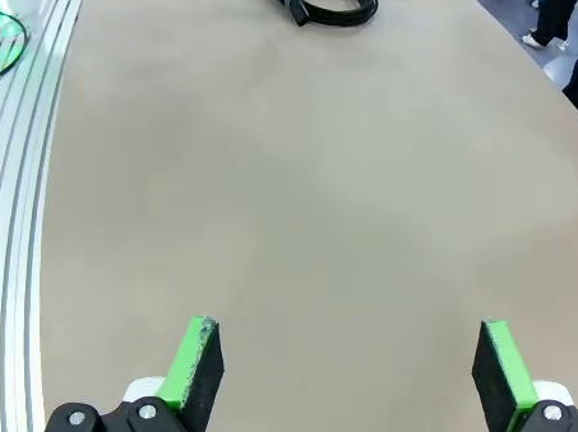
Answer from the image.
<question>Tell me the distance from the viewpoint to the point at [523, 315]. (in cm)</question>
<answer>32.3 centimetres</answer>
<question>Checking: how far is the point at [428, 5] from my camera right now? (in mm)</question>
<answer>611 millimetres</answer>
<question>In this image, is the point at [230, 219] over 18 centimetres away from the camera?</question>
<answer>Yes</answer>
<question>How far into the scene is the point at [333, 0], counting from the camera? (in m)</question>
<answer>0.583 metres</answer>
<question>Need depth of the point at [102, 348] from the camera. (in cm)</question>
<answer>28.2 centimetres</answer>
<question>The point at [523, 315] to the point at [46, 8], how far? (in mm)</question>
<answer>969 millimetres</answer>
